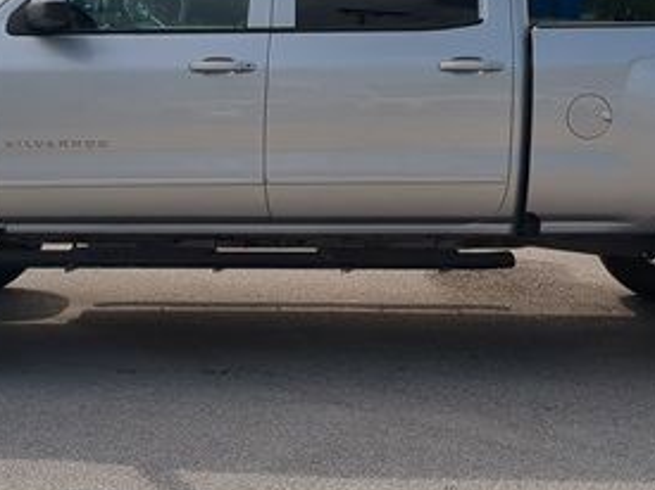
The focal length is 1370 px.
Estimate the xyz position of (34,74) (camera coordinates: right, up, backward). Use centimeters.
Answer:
(-129, 75, -606)

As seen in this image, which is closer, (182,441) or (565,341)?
(182,441)

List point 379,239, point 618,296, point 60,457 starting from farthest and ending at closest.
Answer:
1. point 618,296
2. point 379,239
3. point 60,457

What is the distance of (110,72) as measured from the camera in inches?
239

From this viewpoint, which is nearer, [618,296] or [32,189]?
[32,189]

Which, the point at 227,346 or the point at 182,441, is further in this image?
the point at 227,346

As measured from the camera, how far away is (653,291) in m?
8.08

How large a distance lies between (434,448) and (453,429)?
0.26m

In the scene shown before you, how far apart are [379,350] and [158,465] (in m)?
1.96

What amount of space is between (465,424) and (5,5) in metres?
2.74

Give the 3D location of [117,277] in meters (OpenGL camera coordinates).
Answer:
(-1.33, -0.20, -8.74)

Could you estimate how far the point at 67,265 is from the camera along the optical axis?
20.6 ft

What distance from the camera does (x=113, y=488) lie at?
4966 mm

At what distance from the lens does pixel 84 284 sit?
8.54m

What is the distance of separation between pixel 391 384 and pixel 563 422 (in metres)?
0.90

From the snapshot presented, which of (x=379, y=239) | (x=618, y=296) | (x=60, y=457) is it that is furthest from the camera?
(x=618, y=296)

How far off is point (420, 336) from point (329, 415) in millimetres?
1507

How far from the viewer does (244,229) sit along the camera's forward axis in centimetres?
629

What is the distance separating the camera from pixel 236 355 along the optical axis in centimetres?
681

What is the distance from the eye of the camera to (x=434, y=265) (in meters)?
6.17

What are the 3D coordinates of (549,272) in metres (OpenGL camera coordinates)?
(1.47, -0.18, -9.06)

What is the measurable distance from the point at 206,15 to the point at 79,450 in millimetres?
2044

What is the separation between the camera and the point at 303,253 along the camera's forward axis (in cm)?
625
